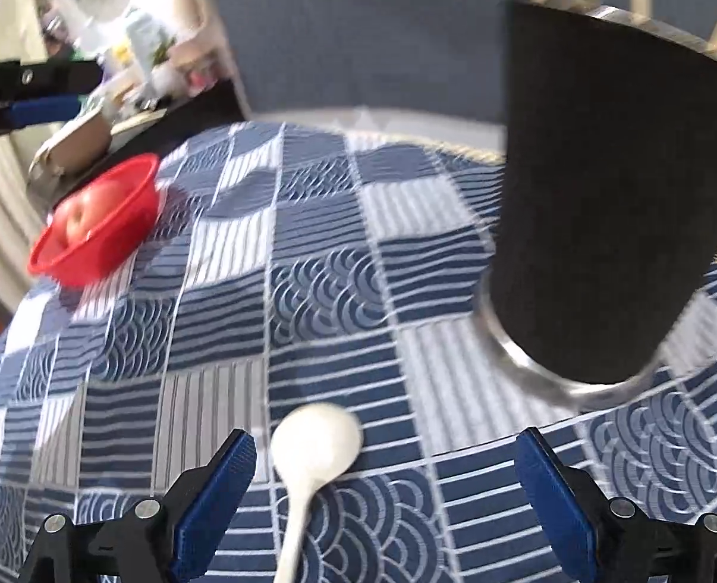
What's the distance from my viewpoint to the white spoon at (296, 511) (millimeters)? 133 millimeters.
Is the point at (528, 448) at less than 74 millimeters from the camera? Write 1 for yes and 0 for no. 0
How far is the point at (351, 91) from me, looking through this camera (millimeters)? 422 millimeters.
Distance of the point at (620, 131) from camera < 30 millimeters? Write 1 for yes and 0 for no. 0
